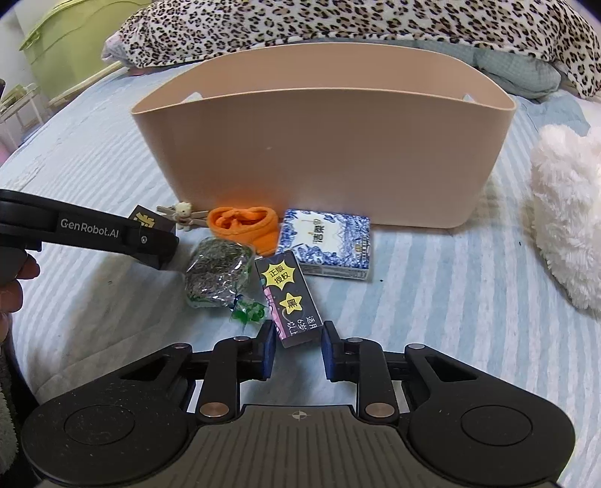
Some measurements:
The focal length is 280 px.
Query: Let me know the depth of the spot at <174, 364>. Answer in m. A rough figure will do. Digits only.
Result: 0.08
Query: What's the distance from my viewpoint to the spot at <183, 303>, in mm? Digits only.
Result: 197
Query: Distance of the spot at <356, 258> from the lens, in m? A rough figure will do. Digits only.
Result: 0.18
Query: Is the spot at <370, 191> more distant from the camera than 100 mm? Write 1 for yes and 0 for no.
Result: 1
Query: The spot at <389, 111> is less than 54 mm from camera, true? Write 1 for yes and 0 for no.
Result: 0
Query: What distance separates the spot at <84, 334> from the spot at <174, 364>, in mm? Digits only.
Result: 184
